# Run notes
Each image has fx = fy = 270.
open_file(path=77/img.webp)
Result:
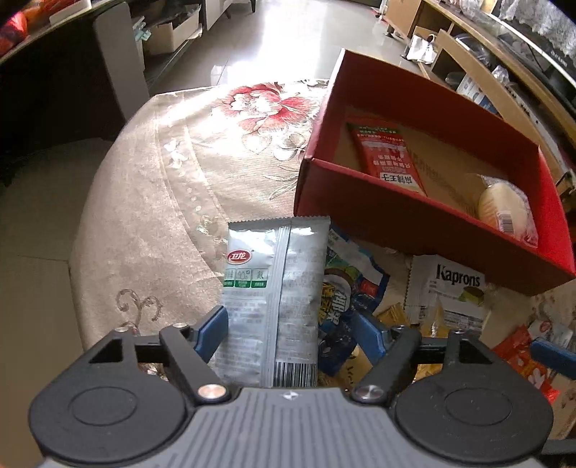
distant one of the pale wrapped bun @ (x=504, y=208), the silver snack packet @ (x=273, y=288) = pale wrapped bun
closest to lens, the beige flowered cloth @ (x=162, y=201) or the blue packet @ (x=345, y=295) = blue packet
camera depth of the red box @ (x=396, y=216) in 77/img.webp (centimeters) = 16.1
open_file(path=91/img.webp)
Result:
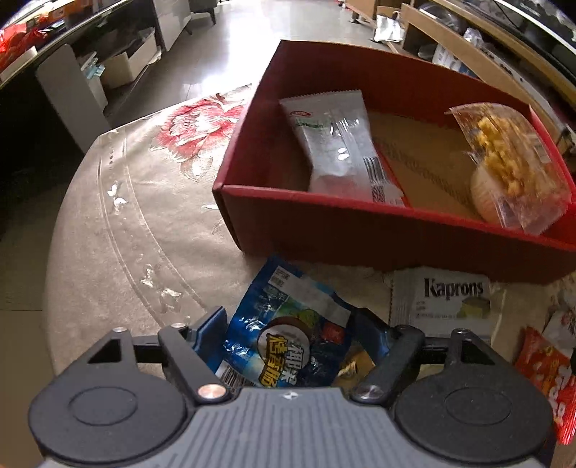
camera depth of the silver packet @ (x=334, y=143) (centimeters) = 16.9
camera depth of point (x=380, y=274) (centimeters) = 16.6
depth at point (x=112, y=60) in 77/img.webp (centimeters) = 28.5
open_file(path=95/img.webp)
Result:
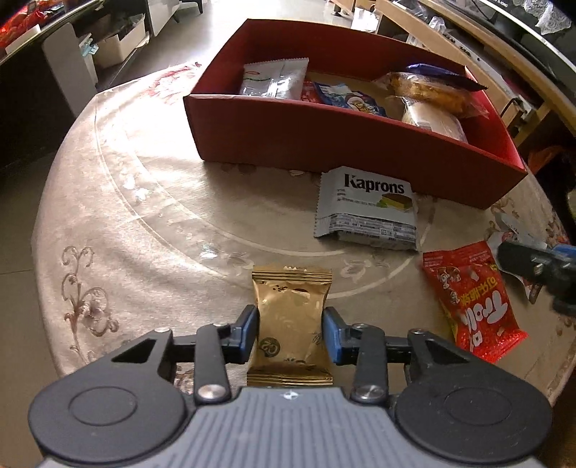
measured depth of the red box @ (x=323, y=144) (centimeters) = 17.5
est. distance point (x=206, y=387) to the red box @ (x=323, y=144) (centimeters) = 16.4
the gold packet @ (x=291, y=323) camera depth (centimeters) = 13.9
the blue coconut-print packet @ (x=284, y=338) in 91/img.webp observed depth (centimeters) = 12.9
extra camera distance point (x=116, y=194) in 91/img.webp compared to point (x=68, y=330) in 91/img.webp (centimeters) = 4.7
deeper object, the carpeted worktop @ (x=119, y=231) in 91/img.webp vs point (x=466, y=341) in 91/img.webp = carpeted worktop @ (x=119, y=231) in 91/img.webp
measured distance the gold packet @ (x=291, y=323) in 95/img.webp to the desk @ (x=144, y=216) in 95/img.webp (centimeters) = 13.7
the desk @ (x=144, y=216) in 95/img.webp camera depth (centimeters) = 18.3
